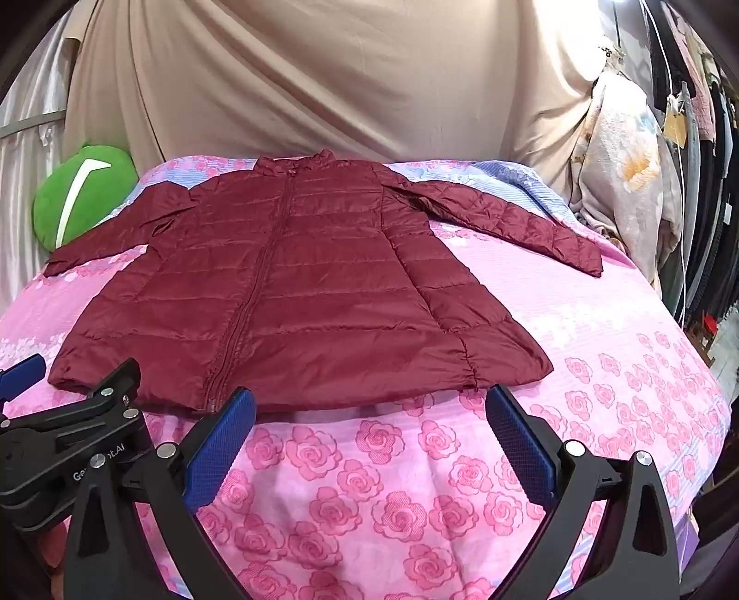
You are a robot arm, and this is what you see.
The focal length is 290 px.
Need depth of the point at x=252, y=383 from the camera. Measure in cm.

roughly 19.5 cm

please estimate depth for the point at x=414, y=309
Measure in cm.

roughly 28.4 cm

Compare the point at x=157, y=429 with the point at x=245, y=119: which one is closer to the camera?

the point at x=157, y=429

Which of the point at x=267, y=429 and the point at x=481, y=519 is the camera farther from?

the point at x=267, y=429

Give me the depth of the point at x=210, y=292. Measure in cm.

roughly 28.7 cm

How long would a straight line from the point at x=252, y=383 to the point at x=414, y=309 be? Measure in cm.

roughly 16.7 cm

